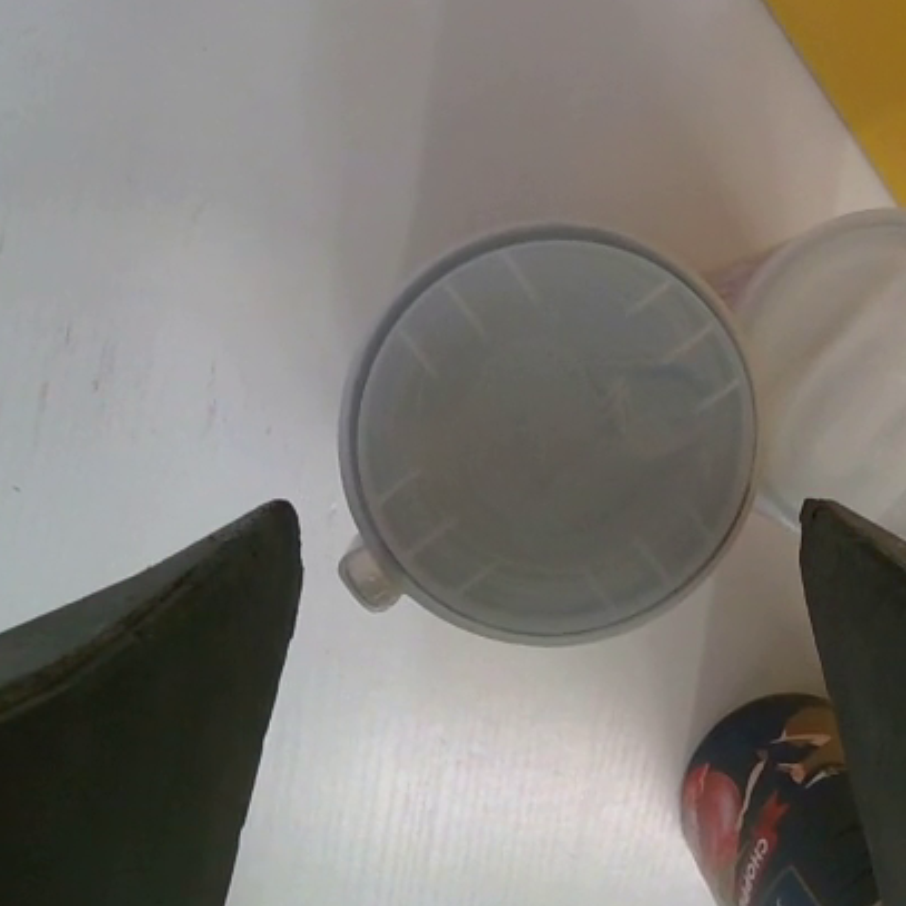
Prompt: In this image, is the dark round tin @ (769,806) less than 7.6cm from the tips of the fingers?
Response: No.

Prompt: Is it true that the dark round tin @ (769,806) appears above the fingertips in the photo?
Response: No.

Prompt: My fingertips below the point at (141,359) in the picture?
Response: Yes.

